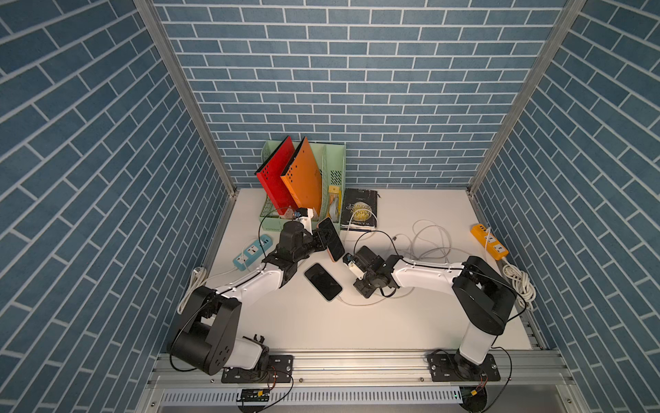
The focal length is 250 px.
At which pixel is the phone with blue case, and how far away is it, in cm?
(328, 287), 91.1 cm
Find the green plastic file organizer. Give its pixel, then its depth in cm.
(270, 216), 111.7 cm
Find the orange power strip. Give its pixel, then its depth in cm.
(481, 232), 104.4 cm
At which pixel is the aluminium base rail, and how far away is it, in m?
(355, 383), 0.739 m
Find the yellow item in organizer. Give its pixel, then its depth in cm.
(334, 193), 118.8 cm
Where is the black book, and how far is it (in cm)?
(359, 214), 110.2 cm
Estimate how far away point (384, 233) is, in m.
0.804
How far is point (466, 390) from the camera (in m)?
0.736
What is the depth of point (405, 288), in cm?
91.7
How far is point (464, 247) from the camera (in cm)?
101.8
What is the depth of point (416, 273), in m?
0.587
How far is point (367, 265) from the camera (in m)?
0.722
